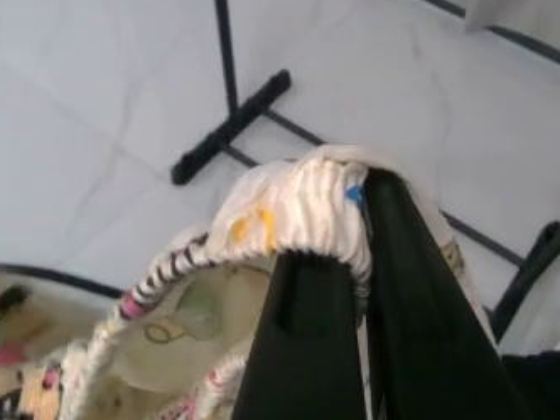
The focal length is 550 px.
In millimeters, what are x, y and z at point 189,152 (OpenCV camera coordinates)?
(-201, -129, 1217)

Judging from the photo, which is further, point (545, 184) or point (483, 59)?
point (483, 59)

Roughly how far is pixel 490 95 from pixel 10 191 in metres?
1.163

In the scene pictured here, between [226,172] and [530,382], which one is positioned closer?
[530,382]

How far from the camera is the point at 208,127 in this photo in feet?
4.291

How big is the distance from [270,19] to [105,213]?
727mm

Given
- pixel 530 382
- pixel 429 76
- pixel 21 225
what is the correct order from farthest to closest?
pixel 429 76 → pixel 21 225 → pixel 530 382

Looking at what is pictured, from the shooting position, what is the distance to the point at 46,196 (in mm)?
1199

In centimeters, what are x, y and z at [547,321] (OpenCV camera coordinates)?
(52.3, 21.7, 105.1)

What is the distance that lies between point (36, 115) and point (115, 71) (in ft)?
0.734

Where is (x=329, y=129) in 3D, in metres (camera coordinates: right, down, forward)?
(0.120, -0.197, 1.306)

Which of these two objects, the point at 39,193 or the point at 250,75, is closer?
the point at 39,193

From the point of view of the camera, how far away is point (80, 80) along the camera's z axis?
1386 mm

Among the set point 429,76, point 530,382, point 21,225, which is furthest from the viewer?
point 429,76

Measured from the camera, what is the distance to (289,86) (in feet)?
4.519

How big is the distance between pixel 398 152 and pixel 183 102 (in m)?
0.543

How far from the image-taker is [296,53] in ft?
4.743

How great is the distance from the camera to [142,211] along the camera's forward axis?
1.184 m

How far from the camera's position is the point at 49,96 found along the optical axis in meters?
1.357

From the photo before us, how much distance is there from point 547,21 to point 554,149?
366 millimetres

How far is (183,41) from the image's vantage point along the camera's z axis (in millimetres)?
1463

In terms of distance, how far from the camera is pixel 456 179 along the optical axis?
1225mm

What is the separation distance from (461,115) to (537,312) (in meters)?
0.514
